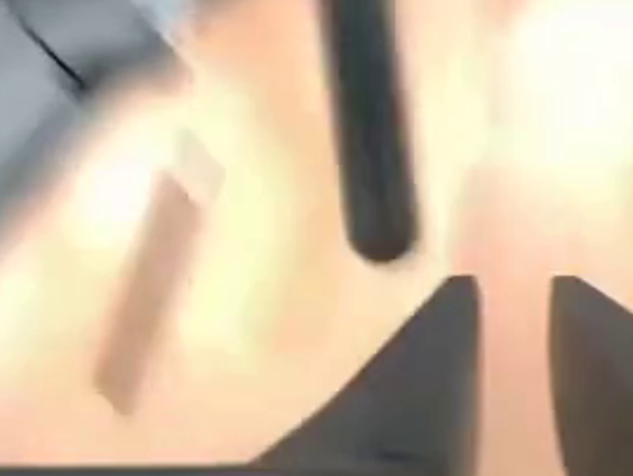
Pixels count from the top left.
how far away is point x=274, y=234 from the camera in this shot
approximately 12.1in
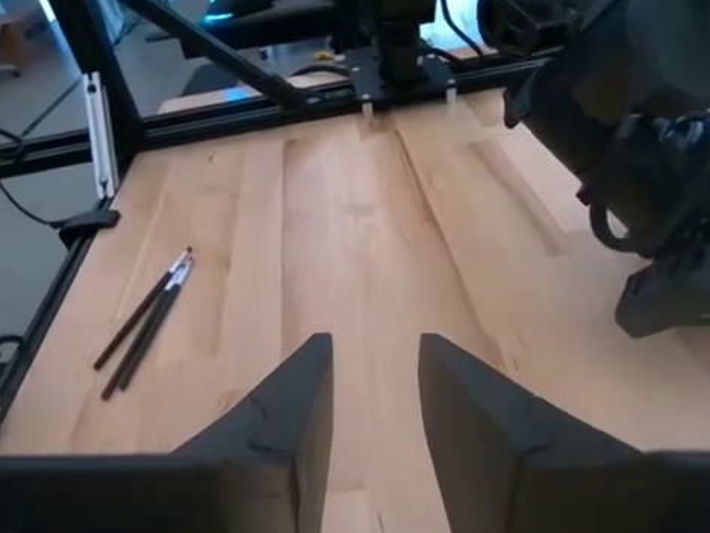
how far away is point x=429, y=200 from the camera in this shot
approximately 18.2in
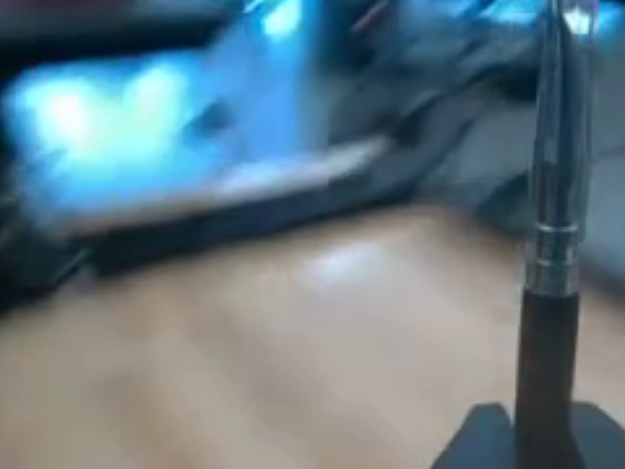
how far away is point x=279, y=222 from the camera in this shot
approximately 28.3in
